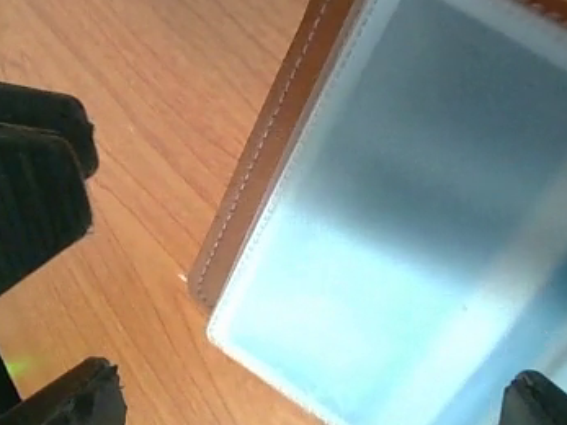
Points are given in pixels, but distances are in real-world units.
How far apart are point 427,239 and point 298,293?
0.032m

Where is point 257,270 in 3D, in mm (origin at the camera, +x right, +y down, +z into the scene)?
(-5, 12, 139)

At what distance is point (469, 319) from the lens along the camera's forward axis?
0.117m

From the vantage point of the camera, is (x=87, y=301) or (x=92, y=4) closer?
(x=92, y=4)

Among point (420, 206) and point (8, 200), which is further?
point (420, 206)

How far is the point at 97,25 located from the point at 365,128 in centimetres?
14.7

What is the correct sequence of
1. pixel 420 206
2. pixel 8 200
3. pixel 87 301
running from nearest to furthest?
pixel 8 200
pixel 420 206
pixel 87 301

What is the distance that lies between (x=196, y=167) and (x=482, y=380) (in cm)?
10.8

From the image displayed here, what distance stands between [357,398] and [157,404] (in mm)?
107

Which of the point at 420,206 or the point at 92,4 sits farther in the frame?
the point at 92,4

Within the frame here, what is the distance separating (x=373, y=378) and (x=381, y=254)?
0.090ft

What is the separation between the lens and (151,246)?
216 mm

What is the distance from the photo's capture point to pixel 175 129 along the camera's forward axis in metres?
0.201

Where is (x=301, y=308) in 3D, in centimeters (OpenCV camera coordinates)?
(0.4, 2.0, 13.6)

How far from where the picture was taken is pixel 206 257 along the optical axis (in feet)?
0.611

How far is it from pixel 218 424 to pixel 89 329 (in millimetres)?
77

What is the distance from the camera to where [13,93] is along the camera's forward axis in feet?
0.369

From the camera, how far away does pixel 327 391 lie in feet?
0.458

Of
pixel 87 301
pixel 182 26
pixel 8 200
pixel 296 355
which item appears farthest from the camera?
pixel 87 301

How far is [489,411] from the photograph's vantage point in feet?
0.396

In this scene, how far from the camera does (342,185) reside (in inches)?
4.82

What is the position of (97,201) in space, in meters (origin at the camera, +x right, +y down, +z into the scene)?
(-0.068, -0.004, 0.237)

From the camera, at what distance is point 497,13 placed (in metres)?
0.099
